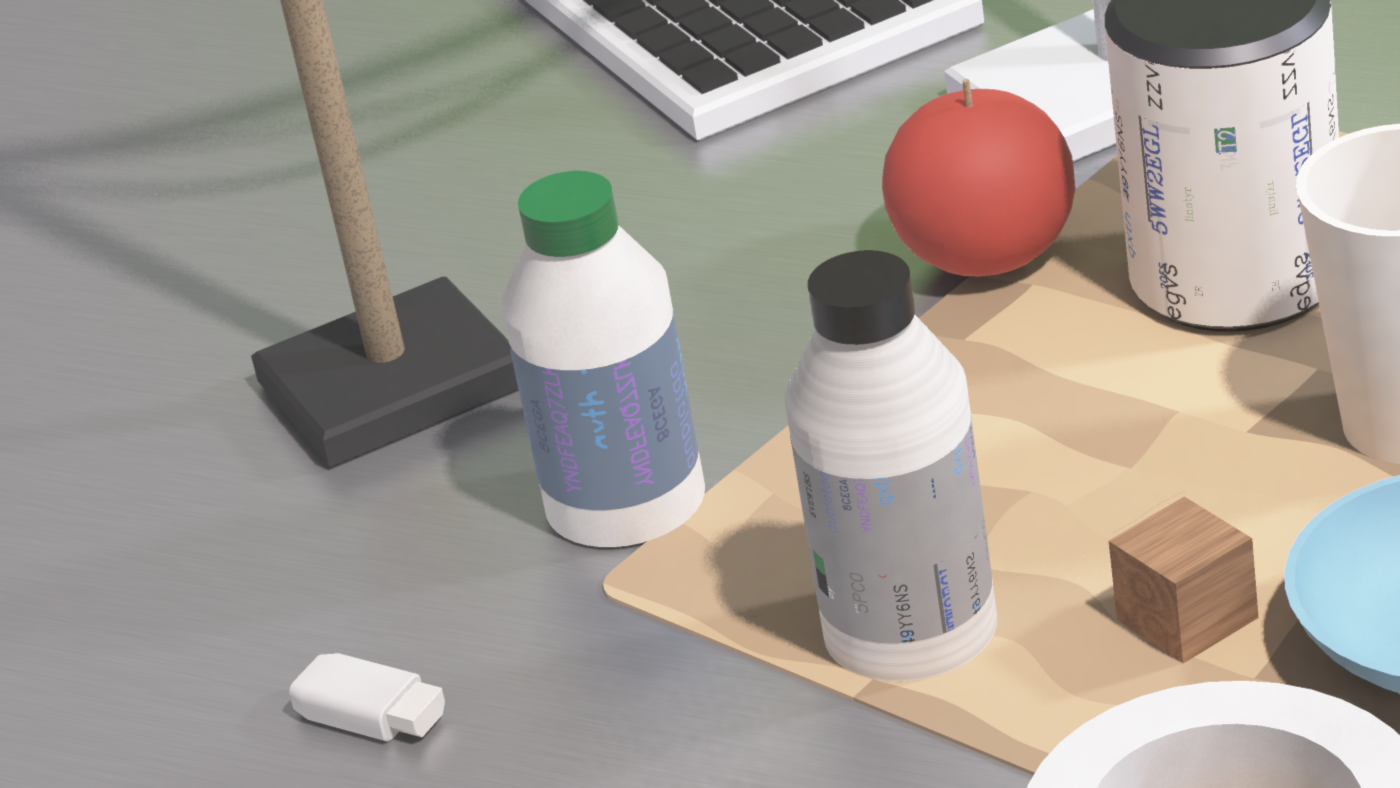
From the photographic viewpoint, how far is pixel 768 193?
4.443ft

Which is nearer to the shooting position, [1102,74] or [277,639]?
[277,639]

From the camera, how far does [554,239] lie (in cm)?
113.2

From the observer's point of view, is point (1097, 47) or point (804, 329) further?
point (1097, 47)

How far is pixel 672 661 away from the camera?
3.718ft

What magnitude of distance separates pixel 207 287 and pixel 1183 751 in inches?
18.76

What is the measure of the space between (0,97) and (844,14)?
35.7 centimetres

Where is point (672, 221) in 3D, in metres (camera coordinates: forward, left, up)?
(1.348, 0.010, 0.064)

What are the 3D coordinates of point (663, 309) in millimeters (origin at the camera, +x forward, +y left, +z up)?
(1153, 12, 27)

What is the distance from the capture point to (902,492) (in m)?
1.066

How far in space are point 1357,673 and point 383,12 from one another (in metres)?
0.617

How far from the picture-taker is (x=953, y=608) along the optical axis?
1095mm

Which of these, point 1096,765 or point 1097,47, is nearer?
point 1096,765

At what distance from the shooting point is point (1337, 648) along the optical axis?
1048 mm

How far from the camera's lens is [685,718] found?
1.109m

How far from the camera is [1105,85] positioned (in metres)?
1.353

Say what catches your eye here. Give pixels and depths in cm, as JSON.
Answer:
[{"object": "block", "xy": [1184, 579], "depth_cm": 107.8}, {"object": "bottle", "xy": [599, 369], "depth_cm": 114.5}]

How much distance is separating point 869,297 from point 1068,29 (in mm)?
374
